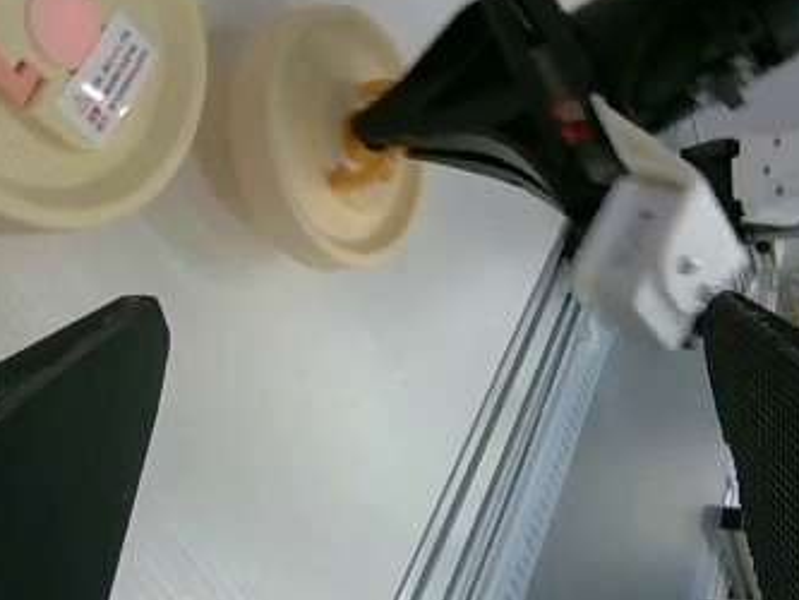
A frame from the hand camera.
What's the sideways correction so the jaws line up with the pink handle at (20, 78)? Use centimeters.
In the left-right direction, the pink handle at (20, 78) is displaced from the claw by 10.9 centimeters to the left.

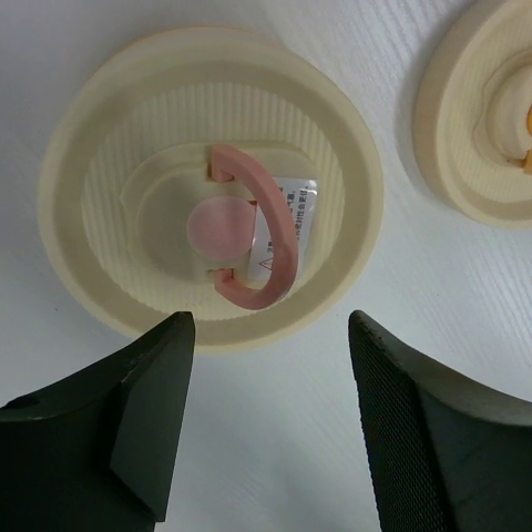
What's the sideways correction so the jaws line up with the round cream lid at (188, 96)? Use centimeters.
In the left-right direction, the round cream lid at (188, 96) is displaced from the claw by 2.4 centimeters to the left.

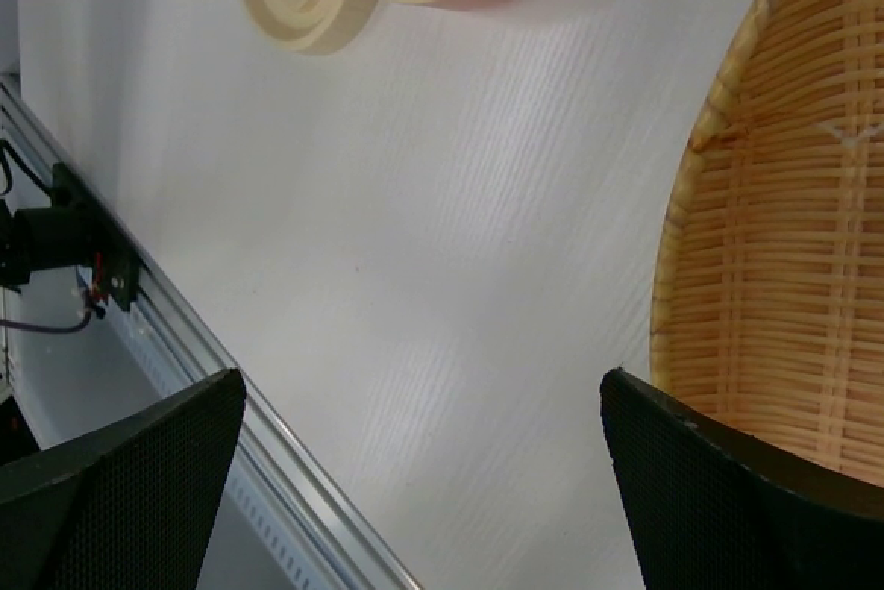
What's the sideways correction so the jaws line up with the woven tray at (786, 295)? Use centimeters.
In the left-right direction, the woven tray at (786, 295) is displaced from the claw by 12.0 centimeters to the right.

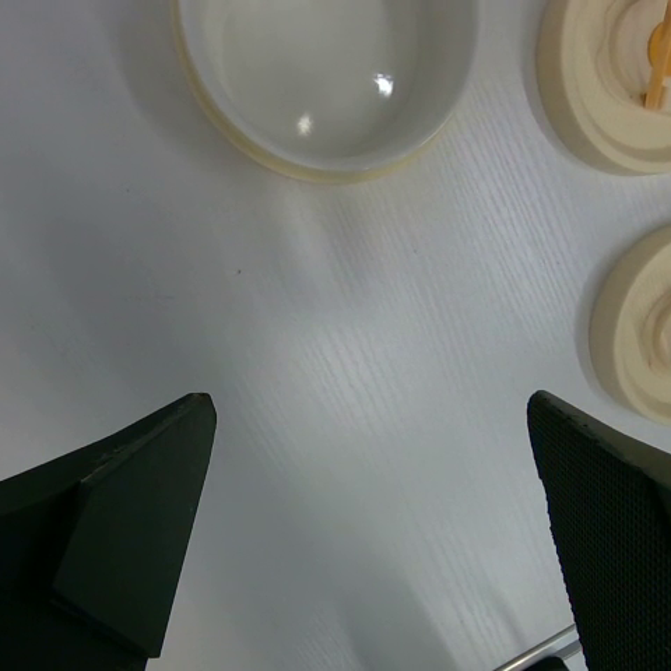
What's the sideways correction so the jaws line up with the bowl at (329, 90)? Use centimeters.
In the left-right direction, the bowl at (329, 90) is displaced from the claw by 1.7 centimeters to the left.

